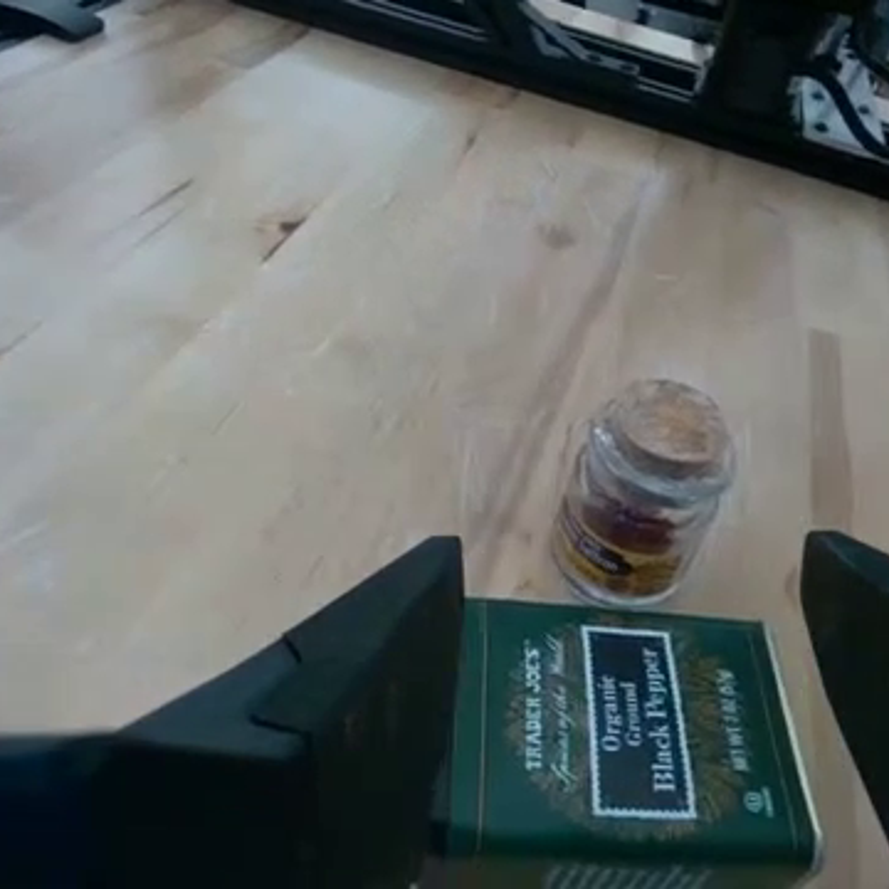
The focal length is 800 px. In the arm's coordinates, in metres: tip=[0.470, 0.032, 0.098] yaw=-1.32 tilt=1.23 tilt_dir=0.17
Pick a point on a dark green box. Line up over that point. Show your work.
Dark green box: at (623, 786)
Going straight down, the gripper lands at: (535, 803)
Gap right in the image ≈ 0.018 m
Gap up in the image ≈ 0.005 m
Image right, in the arm's axes = (cos(yaw), sin(yaw)) = (cos(-1.32), sin(-1.32)) = (0.248, -0.969)
Image up, in the arm's axes = (-sin(yaw), cos(yaw)) = (0.969, 0.248)
Move = gap right × image right + gap up × image up = 0.018 × (0.248, -0.969) + 0.005 × (0.969, 0.248) = (0.009, -0.016) m
Goal = tip + move = (0.470, 0.032) + (0.009, -0.016) = (0.479, 0.016) m
Distance to move = √(0.009² + (-0.016)²) = 0.018 m
Lined up already (within 0.02 m)? 0.018 < 0.02, so yes
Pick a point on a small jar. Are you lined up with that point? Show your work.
Small jar: at (650, 472)
Going straight down, the gripper lands at: (535, 803)
Gap right in the image ≈ 0.023 m
Gap up in the image ≈ 0.074 m
Image right, in the arm's axes = (cos(yaw), sin(yaw)) = (cos(-1.32), sin(-1.32)) = (0.248, -0.969)
Image up, in the arm's axes = (-sin(yaw), cos(yaw)) = (0.969, 0.248)
Move = gap right × image right + gap up × image up = 0.023 × (0.248, -0.969) + 0.074 × (0.969, 0.248) = (0.077, -0.004) m
Goal = tip + move = (0.470, 0.032) + (0.077, -0.004) = (0.547, 0.028) m
Distance to move = √(0.077² + (-0.004)²) = 0.077 m
Lined up (within 0.02 m)? 0.077 ≥ 0.02, so no
